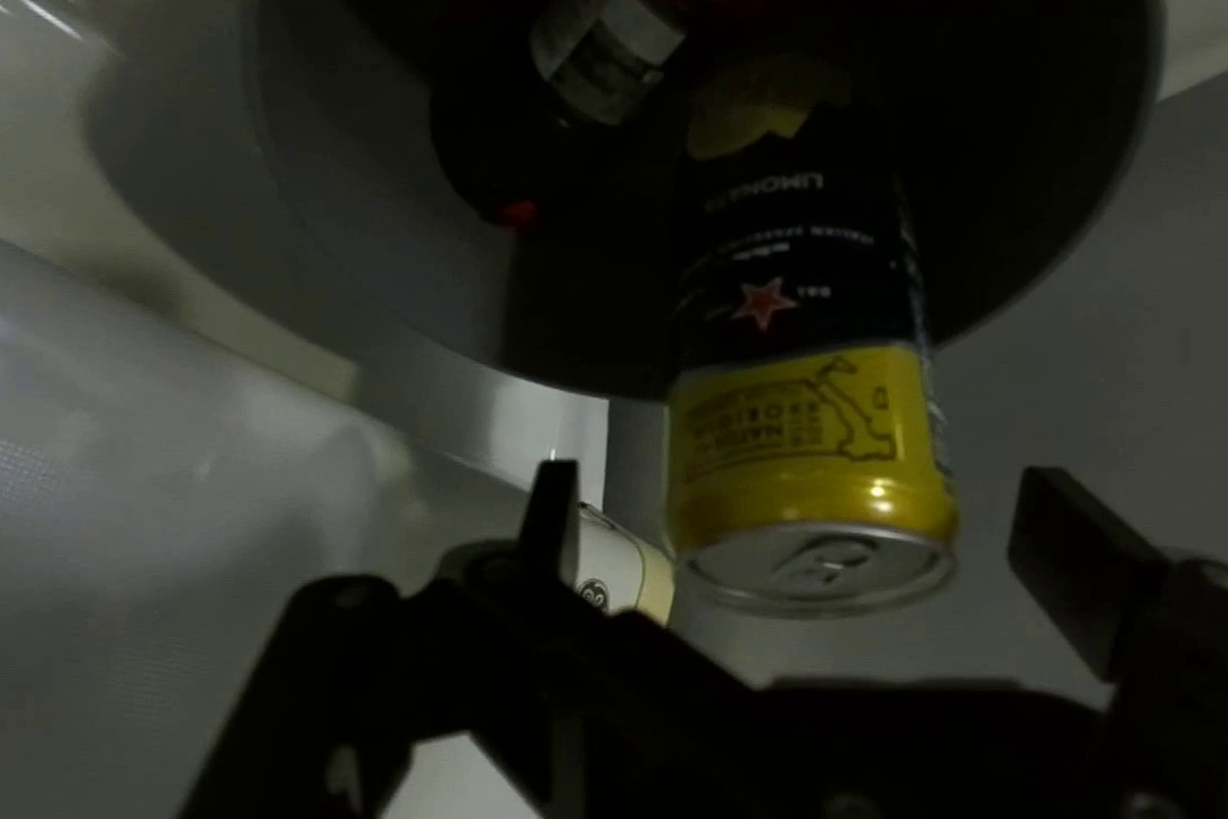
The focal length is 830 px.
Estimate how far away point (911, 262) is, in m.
0.18
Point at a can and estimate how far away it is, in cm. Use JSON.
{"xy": [813, 507], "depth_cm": 14.3}
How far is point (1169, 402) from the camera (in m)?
0.27
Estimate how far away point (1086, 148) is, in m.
0.16
